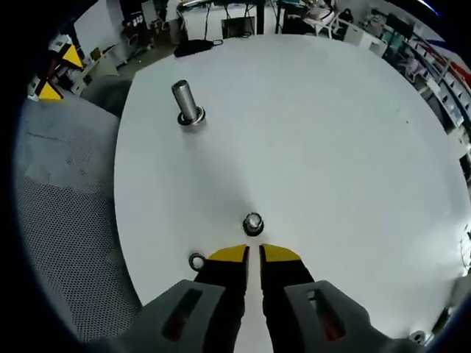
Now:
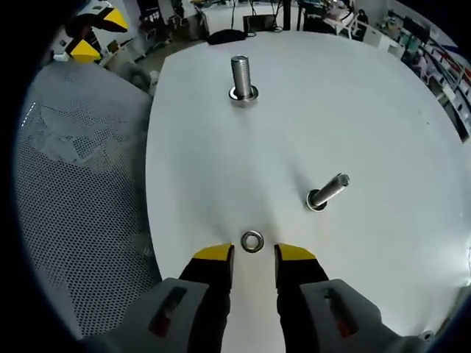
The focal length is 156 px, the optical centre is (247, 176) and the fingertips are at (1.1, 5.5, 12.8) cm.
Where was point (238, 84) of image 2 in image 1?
[184, 109]
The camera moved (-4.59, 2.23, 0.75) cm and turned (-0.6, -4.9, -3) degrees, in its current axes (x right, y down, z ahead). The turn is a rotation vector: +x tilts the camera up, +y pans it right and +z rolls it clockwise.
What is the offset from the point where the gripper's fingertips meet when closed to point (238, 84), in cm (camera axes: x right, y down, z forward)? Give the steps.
Same point in image 1: (184, 109)
Lens distortion: too large to triangulate
Estimated depth ≈ 15.7 cm
Right of the camera ≈ -1.1 cm
Down from the camera ≈ -10.6 cm
Offset = (right, down, depth) - fingertips = (-1.1, -10.6, 15.7) - (1.1, 5.5, 12.8) = (-2.2, -16.1, 2.9) cm
Would the fingertips close on that exact spot? no
